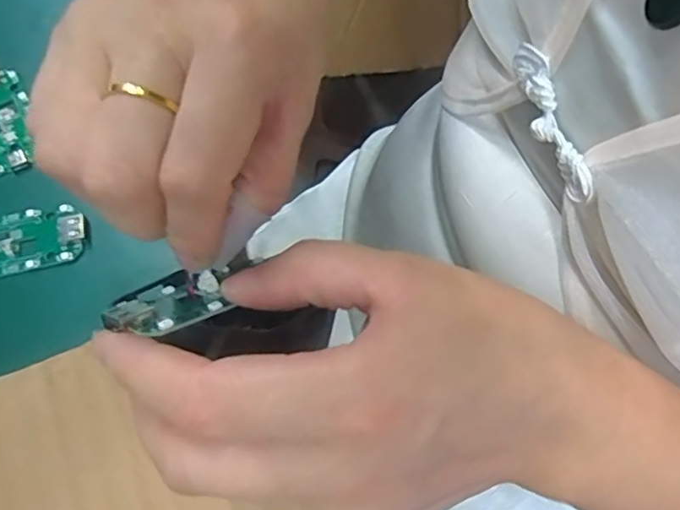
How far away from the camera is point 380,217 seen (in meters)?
0.36

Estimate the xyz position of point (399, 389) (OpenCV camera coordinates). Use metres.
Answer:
(0.014, 0.032, 0.135)

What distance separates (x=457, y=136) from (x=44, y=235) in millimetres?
205

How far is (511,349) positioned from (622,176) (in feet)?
0.29

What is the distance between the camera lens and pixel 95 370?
25.0 centimetres

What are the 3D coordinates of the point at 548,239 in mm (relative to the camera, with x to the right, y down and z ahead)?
(94, -7, 259)

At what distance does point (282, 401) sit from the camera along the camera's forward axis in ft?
0.44

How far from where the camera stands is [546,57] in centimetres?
22.0

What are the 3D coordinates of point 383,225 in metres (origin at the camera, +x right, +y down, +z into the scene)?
(0.027, -0.017, 0.352)

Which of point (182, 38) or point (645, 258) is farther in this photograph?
point (645, 258)

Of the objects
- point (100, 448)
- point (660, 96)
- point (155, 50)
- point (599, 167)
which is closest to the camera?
point (155, 50)

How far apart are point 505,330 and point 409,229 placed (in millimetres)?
188

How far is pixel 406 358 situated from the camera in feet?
0.45

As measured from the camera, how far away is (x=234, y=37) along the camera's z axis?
0.15 metres

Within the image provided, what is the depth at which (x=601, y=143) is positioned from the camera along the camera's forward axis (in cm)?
20.8

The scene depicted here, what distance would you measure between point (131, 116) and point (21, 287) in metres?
0.16

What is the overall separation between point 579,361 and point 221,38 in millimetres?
127

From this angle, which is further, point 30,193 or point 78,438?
point 30,193

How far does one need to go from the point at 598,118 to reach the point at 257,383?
155 mm

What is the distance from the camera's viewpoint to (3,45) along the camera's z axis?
0.33 meters

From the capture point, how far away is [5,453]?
0.778ft

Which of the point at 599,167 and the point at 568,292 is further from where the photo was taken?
the point at 568,292

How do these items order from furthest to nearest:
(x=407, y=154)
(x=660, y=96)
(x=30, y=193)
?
1. (x=407, y=154)
2. (x=30, y=193)
3. (x=660, y=96)
